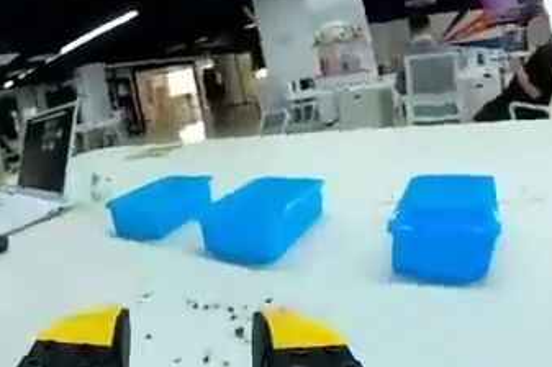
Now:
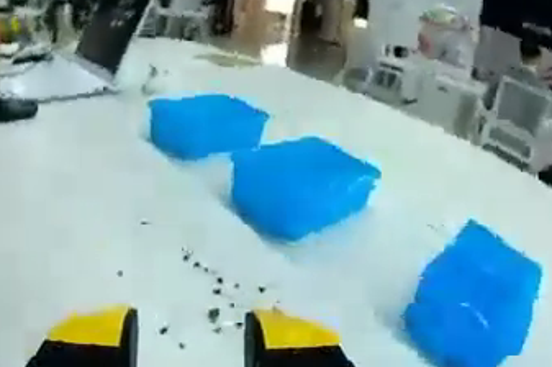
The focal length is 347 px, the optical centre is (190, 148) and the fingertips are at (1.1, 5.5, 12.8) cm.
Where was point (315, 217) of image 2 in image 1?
[284, 236]
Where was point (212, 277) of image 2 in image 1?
[221, 310]
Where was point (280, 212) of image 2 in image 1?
[254, 243]
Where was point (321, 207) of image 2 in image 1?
[286, 226]
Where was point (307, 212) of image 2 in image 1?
[276, 234]
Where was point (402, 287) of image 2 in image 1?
[380, 251]
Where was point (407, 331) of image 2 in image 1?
[399, 274]
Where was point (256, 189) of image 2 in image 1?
[226, 234]
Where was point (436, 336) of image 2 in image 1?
[425, 267]
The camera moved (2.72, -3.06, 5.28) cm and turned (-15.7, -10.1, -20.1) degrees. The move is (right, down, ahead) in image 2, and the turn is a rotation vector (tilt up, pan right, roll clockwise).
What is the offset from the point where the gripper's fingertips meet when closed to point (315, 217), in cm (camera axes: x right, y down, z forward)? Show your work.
Match in image 1: (284, 236)
Lens distortion: small
With the camera's turn undone = (284, 236) rotated by (15.7, 10.1, 20.1) degrees = (326, 181)
Disparity in y = 181 - 217 = -36 px
Pixels from centre = 181 - 148 = 33 px
Depth = (focal length · move down - pixels from centre · move ahead) / disparity = (347 · (-3.06) - 33 · 5.28) / (-36) = (-1061.82 - 174.24) / (-36) = -1236.06 / (-36) = 34.3 cm
Right of the camera ≈ 13.1 cm
Down from the camera ≈ 7.2 cm
From the fingertips = (right, down, depth) - fingertips = (13.1, 7.2, 34.3) - (1.1, 5.5, 12.8) = (12.0, 1.7, 21.5) cm
Would the fingertips close on that exact spot? no
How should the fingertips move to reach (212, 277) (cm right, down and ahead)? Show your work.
Match in image 1: (221, 310)
Lens distortion: too large to triangulate
Estimated depth ≈ 28.2 cm
Right of the camera ≈ 1.9 cm
Down from the camera ≈ 11.1 cm
From the fingertips = (right, down, depth) - fingertips = (1.9, 11.1, 28.2) - (1.1, 5.5, 12.8) = (0.8, 5.6, 15.4) cm
Would the fingertips close on that exact spot? no
